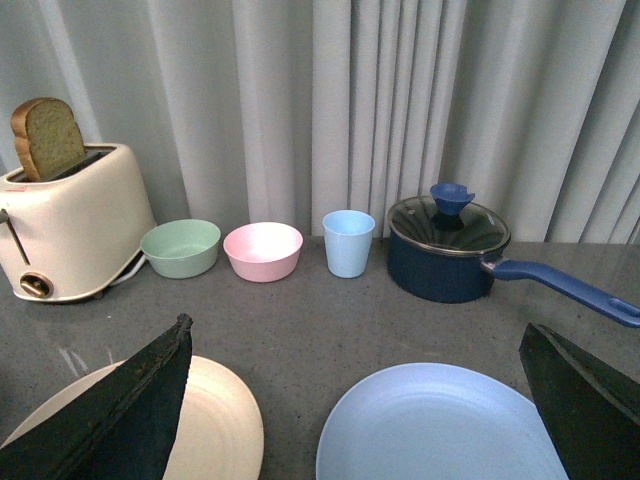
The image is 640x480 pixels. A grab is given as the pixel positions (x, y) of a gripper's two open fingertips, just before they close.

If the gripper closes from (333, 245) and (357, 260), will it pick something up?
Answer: No

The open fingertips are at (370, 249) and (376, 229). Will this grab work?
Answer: No

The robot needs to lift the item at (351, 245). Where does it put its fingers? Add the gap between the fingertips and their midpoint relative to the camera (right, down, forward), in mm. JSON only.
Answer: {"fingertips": [[314, 245], [377, 252]], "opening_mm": 89, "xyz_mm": [36, 6, 562]}

